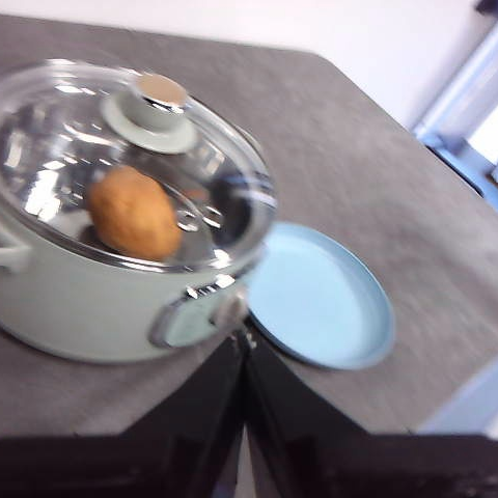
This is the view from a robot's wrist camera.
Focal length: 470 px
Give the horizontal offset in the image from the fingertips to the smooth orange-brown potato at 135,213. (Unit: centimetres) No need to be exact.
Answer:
Relative to the jaws, the side-to-side position of the smooth orange-brown potato at 135,213 is 8 cm left.
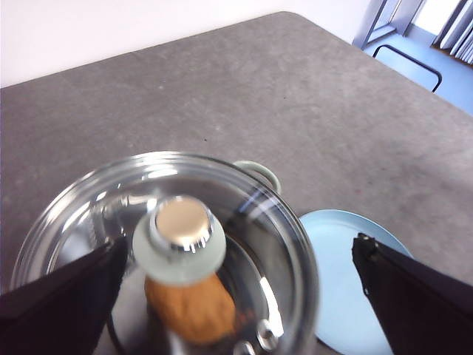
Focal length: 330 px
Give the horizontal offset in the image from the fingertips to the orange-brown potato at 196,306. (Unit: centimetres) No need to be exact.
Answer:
Relative to the jaws, the side-to-side position of the orange-brown potato at 196,306 is 4 cm left.
